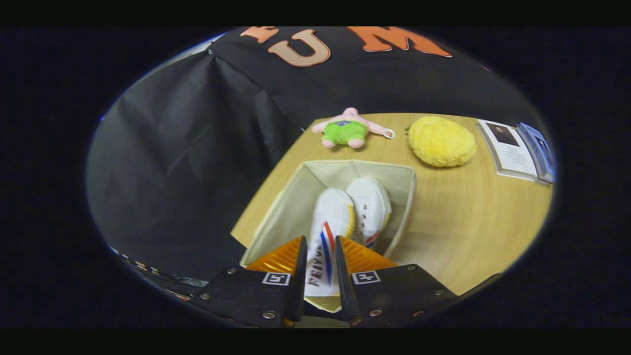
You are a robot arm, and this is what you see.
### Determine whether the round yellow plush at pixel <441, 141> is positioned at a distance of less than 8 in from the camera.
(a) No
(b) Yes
a

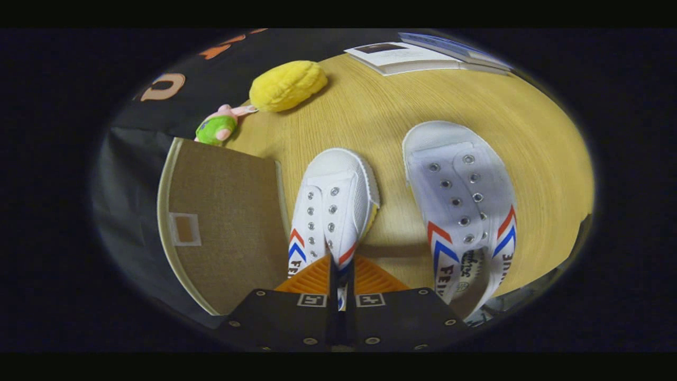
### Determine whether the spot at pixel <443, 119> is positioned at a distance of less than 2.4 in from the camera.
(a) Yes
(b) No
b

